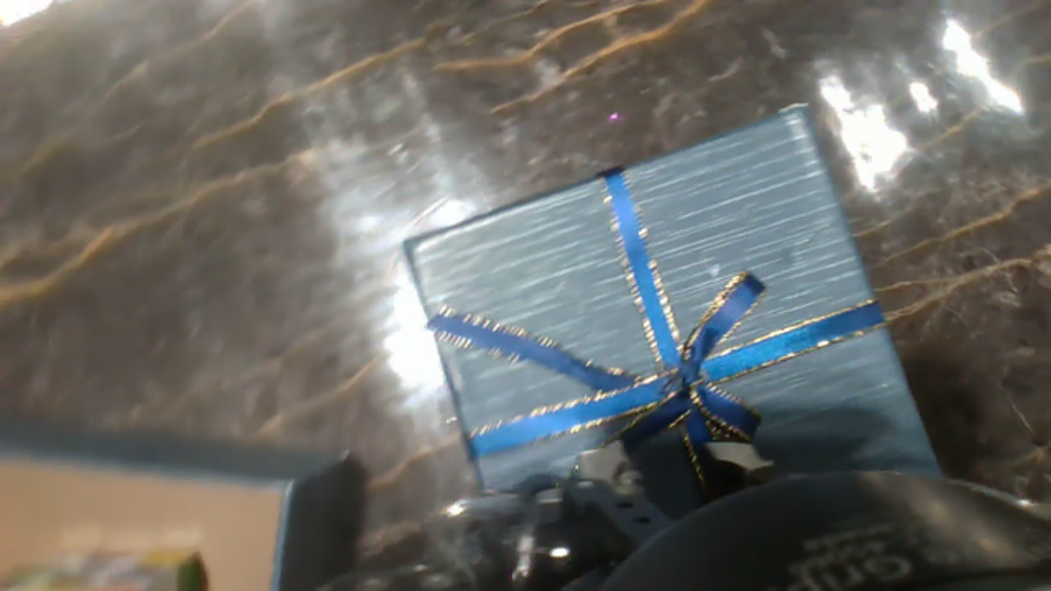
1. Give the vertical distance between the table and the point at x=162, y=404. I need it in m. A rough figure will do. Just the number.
0.00
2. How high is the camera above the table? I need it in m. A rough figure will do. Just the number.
0.29
